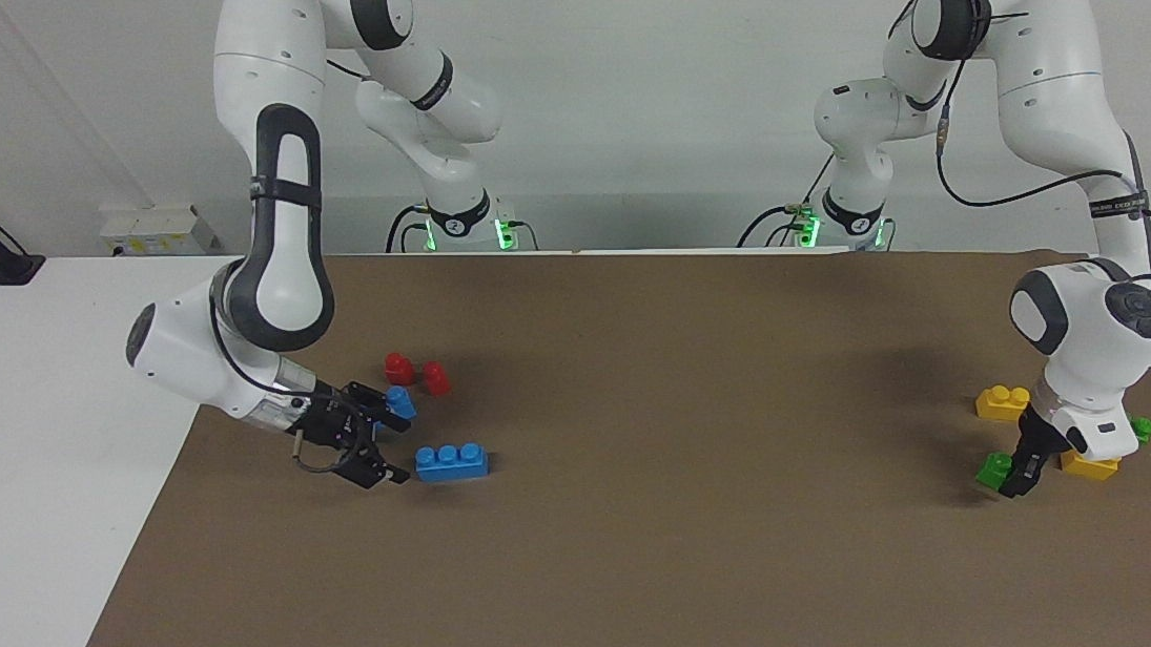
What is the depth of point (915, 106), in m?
1.10
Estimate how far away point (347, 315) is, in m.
1.13
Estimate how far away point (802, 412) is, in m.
1.04
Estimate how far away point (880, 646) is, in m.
0.83
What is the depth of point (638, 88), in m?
1.63
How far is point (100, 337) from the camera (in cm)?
109.3
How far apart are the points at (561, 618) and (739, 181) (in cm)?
141.9
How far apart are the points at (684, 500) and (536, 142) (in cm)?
120.5
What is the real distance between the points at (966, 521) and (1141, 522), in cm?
26.1
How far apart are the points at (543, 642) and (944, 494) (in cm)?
60.7
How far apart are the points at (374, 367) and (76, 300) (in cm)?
57.4
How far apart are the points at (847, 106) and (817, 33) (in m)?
0.57
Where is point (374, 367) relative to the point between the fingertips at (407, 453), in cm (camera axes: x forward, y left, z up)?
15.5, 11.6, 12.5
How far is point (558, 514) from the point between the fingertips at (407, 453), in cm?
23.1
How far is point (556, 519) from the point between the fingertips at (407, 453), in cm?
23.2
